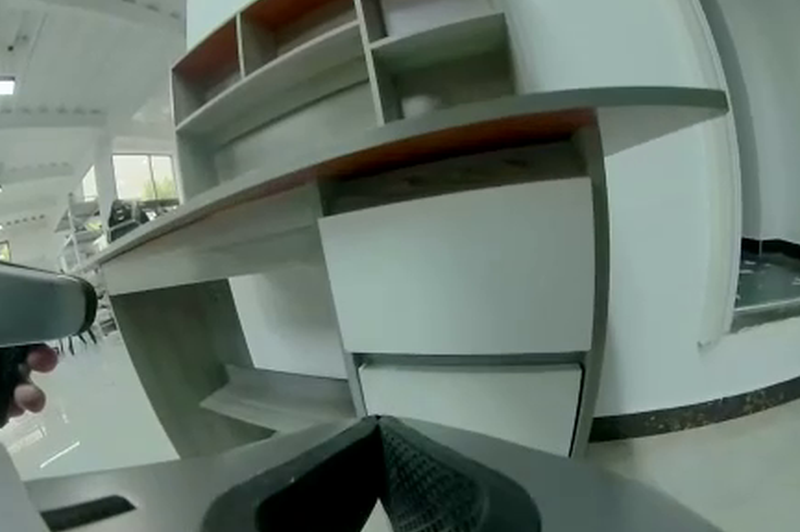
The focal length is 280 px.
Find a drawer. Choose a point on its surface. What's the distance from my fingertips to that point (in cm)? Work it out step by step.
Where the fingertips would meet: at (365, 415), depth ≈ 10.7 cm
Drawer: at (486, 272), depth ≈ 18.7 cm
Ahead = object depth - fingertip depth = 18.7 - 10.7 = 8.0 cm
Right of the fingertips ≈ 7.9 cm
Down from the fingertips ≈ -6.1 cm
Total distance = sqrt(ahead^2 + right^2 + down^2) = sqrt(8.0^2 + 7.9^2 + (-6.1)^2) = 12.8 cm
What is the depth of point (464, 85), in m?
0.471
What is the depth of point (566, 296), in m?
0.171
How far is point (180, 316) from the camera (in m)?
0.650
